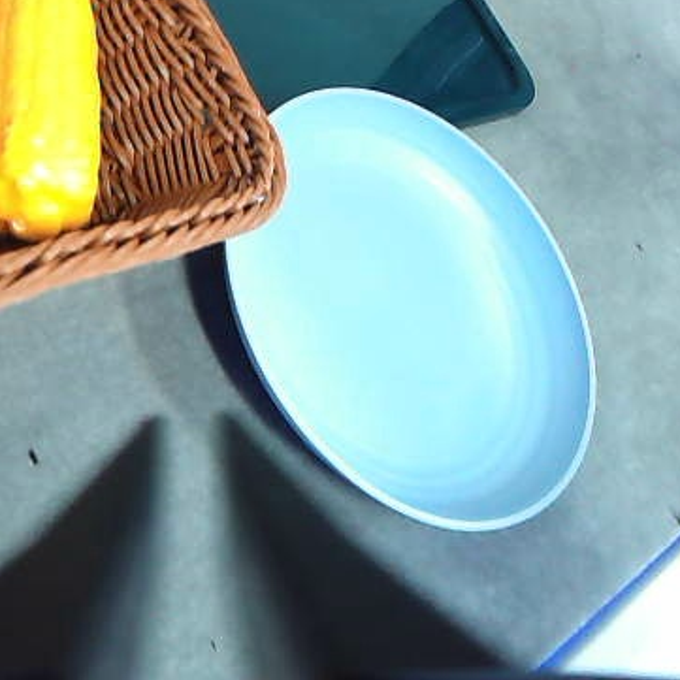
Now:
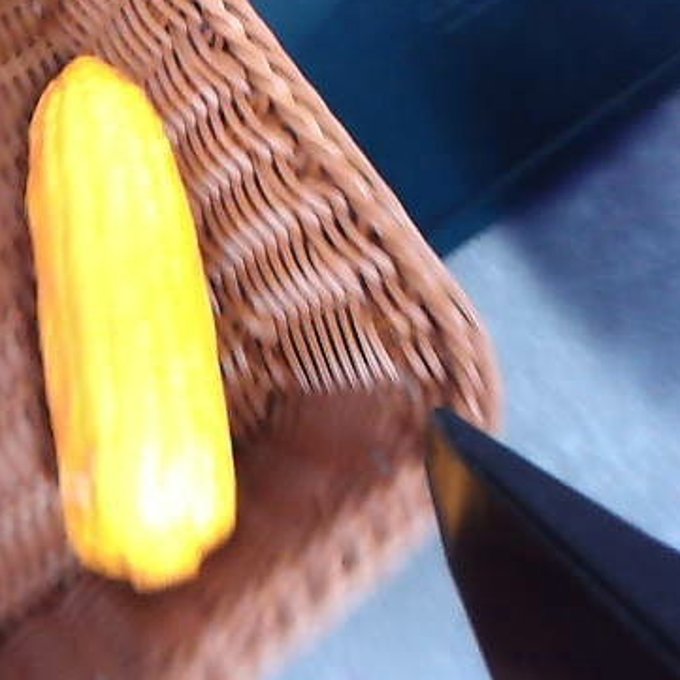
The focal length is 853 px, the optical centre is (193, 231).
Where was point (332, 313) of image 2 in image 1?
[180, 138]
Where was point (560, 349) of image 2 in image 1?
[329, 254]
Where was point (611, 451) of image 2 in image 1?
[354, 328]
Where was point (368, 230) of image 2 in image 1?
[216, 72]
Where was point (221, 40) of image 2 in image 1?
out of view
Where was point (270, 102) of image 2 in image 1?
out of view
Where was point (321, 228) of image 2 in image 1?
[184, 75]
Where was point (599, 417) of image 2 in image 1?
[350, 305]
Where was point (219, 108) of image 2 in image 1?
out of view
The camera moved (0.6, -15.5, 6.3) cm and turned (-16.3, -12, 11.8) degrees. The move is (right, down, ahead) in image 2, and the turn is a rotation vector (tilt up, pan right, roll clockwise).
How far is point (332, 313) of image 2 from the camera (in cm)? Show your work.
Same point in image 1: (180, 138)
Lens distortion: small
Corrected for the turn = (180, 138) rotated by (16.3, 12, -11.8) degrees = (319, -140)
Parallax in y = -140 − 313 = -453 px
Pixels from centre = -140 − 231 = -371 px
Depth = (focal length × move down − pixels from centre × move ahead) ÷ parallax = (853 × (-15.5) − (-371) × 6.3) ÷ (-453) = (-13221.5 − (-2337.3)) ÷ (-453) = -10884.2 ÷ (-453) = 24.0 cm
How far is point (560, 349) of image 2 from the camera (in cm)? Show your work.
Same point in image 1: (329, 254)
Lens distortion: small
Corrected for the turn = (329, 254) rotated by (16.3, 12, -11.8) degrees = (506, -51)
Parallax in y = -51 − 349 = -400 px
Pixels from centre = -51 − 231 = -282 px
Depth = (focal length × move down − pixels from centre × move ahead) ÷ parallax = (853 × (-15.5) − (-282) × 6.3) ÷ (-400) = (-13221.5 − (-1776.6)) ÷ (-400) = -11444.9 ÷ (-400) = 28.6 cm
